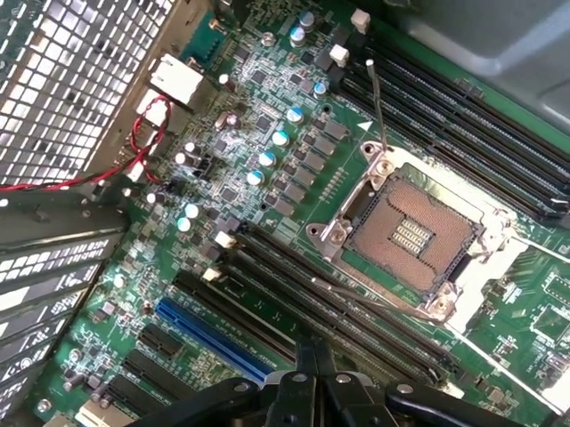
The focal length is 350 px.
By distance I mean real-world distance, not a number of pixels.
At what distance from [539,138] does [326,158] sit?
114 mm

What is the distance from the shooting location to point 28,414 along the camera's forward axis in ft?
0.751

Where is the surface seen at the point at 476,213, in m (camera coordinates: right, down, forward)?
(0.108, -0.003, 0.196)

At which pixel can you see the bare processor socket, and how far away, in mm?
(410,231), 200 mm

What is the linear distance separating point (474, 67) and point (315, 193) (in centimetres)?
10.8

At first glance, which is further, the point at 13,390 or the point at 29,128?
the point at 13,390

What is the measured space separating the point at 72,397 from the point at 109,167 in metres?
0.154

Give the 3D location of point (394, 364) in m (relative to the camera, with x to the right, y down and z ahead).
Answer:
(0.064, 0.085, 0.202)

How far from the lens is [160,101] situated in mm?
180

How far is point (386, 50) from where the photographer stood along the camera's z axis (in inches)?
7.49

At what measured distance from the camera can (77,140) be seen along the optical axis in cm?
16.2

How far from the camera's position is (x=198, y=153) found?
0.670ft

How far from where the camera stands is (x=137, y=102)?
18.0cm

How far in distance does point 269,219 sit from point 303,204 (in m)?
0.022

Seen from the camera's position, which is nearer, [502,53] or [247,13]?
[502,53]

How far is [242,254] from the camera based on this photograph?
8.16 inches

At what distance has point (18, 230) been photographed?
0.143 meters
